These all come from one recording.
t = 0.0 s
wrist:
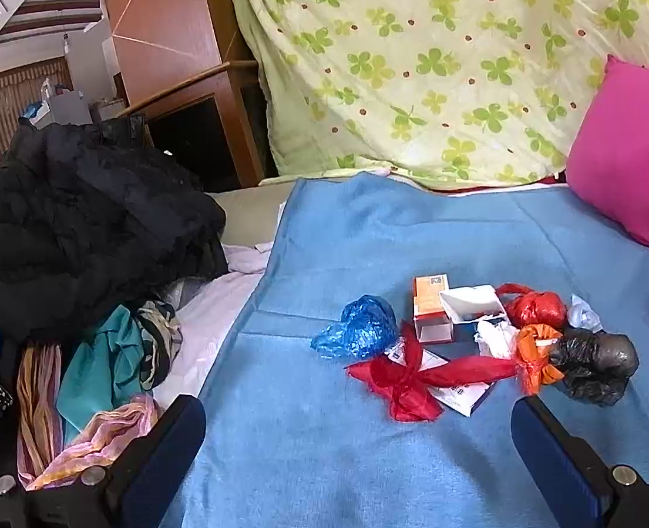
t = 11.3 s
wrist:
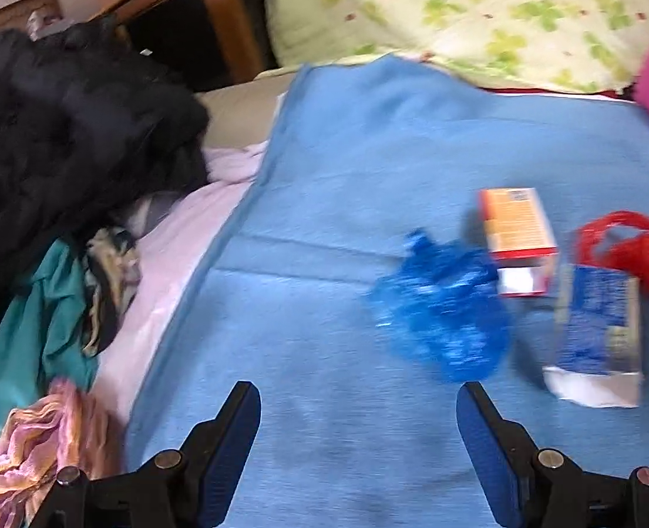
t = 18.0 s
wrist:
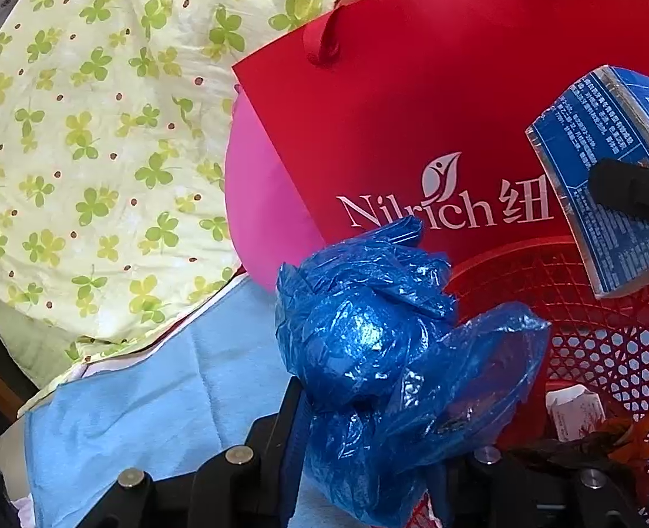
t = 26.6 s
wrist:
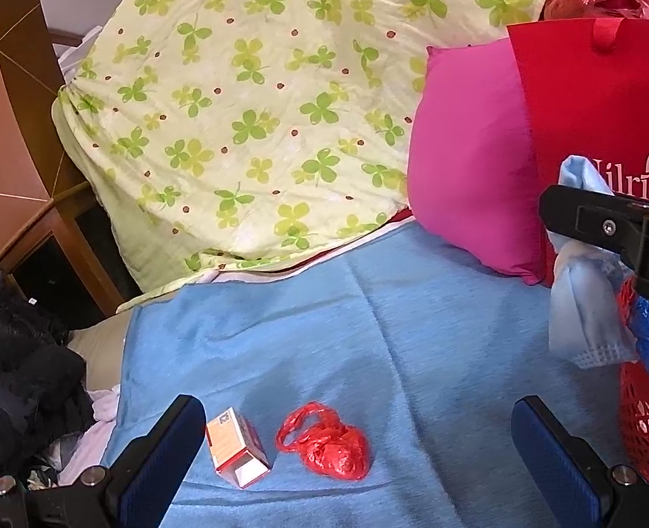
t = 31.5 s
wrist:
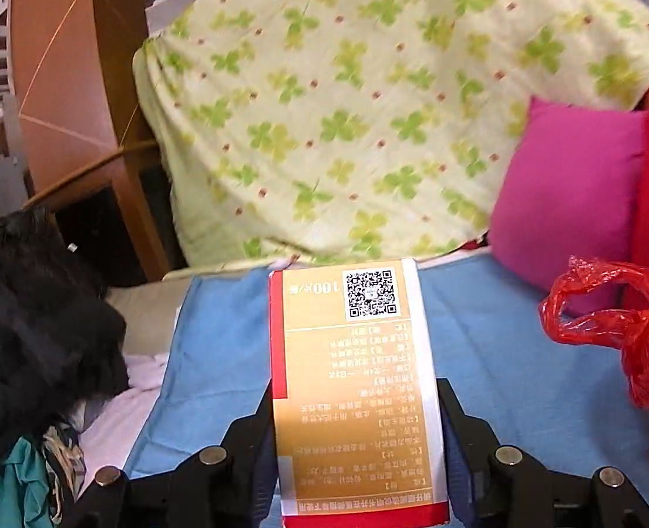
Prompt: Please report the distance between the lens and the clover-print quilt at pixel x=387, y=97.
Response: around 931 mm

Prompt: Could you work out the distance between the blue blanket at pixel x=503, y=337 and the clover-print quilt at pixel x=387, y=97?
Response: around 739 mm

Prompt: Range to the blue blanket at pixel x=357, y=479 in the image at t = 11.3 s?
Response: around 184 mm

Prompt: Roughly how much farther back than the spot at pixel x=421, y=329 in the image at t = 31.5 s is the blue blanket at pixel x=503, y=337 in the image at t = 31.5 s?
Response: around 384 mm

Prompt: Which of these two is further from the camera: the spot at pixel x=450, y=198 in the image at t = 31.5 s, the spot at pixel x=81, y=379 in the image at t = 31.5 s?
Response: the spot at pixel x=450, y=198 in the image at t = 31.5 s

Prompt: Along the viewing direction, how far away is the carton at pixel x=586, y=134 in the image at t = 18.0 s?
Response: around 117 mm

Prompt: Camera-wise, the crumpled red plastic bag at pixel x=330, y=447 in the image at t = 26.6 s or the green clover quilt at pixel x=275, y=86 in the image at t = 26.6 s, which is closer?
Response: the crumpled red plastic bag

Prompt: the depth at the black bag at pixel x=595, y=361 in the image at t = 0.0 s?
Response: around 276 mm

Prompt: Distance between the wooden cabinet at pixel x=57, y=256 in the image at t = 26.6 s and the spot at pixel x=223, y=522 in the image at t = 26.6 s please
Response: around 927 mm

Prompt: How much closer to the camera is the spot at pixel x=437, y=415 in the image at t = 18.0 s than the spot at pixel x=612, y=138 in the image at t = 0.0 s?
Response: 424 mm

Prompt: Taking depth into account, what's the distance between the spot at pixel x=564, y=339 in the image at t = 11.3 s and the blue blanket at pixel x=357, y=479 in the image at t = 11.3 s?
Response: around 149 mm

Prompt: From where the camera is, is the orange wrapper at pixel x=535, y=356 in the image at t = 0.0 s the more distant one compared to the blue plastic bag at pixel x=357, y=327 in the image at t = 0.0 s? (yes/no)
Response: no

